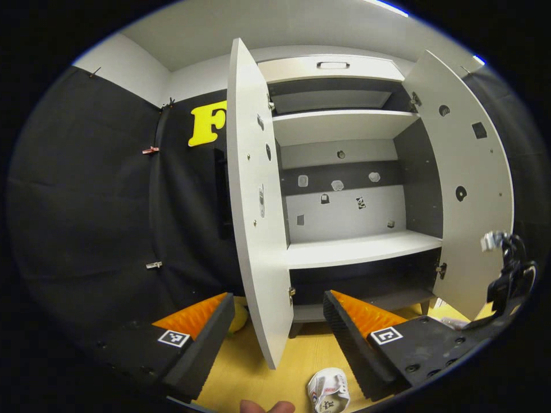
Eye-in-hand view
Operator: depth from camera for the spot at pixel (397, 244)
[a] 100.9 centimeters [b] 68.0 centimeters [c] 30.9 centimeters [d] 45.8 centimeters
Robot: d
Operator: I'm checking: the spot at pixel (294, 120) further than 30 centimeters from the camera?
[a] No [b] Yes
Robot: b
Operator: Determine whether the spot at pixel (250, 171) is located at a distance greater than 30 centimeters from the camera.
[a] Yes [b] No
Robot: b
